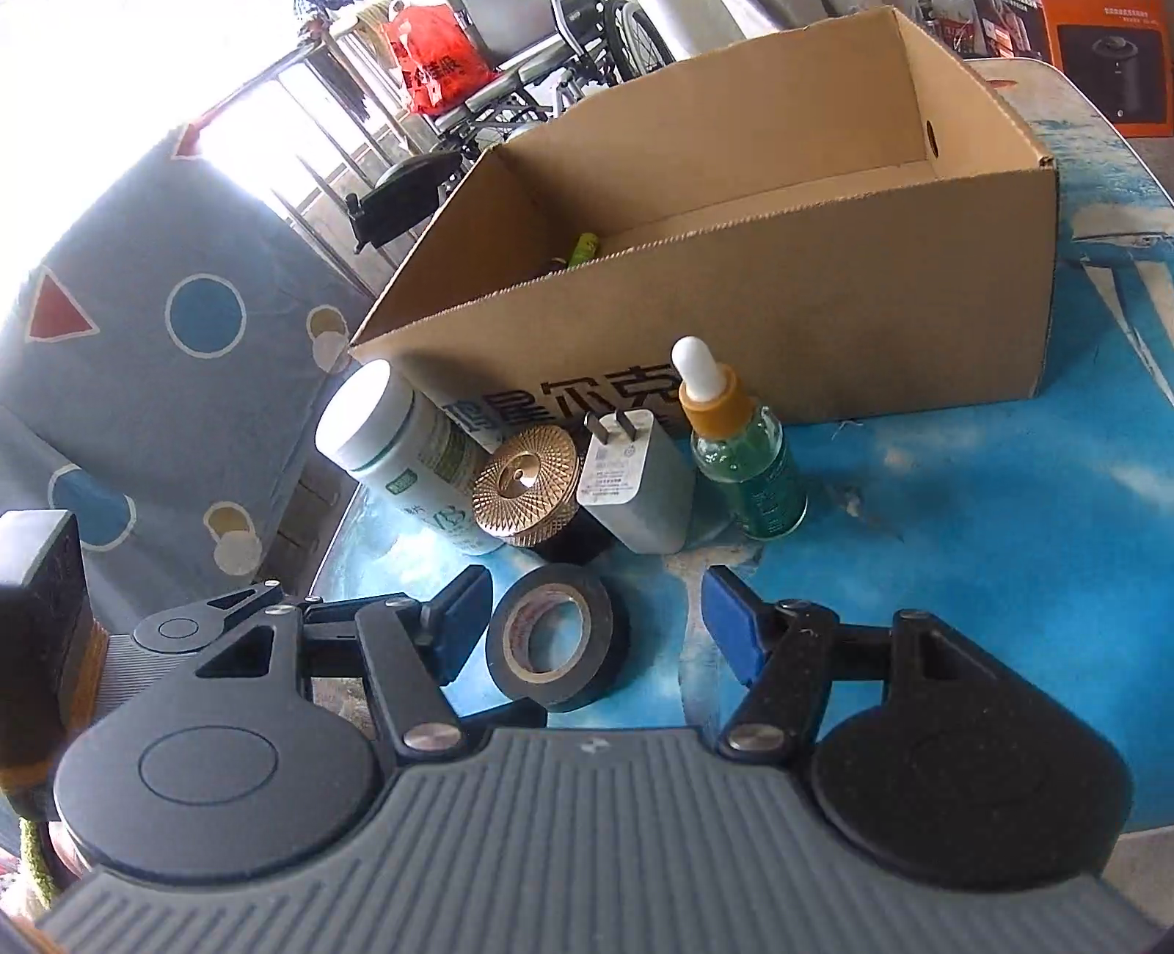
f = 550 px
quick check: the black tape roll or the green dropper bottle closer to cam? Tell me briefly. Looks like the green dropper bottle.
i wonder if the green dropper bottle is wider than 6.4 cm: no
